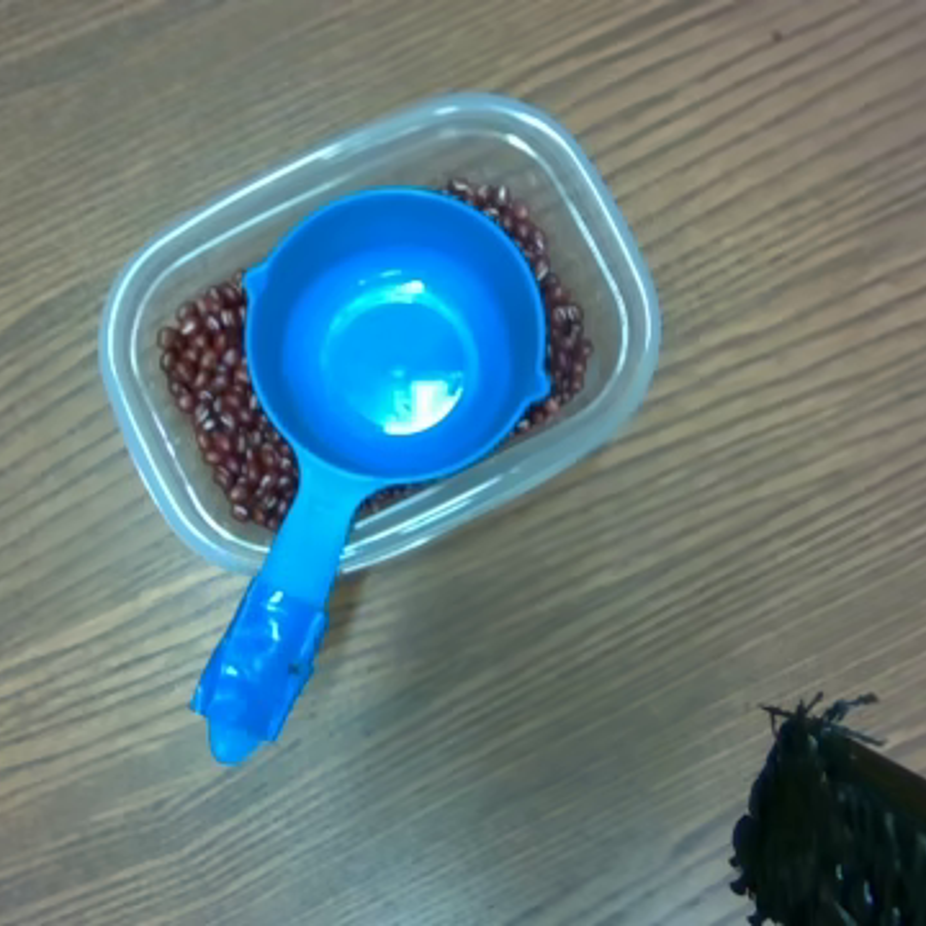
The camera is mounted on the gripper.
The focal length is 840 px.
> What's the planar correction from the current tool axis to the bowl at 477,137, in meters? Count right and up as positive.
[+0.034, +0.055]
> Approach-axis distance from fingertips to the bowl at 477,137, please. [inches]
8.0
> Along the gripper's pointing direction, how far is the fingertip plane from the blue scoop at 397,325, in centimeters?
19.2
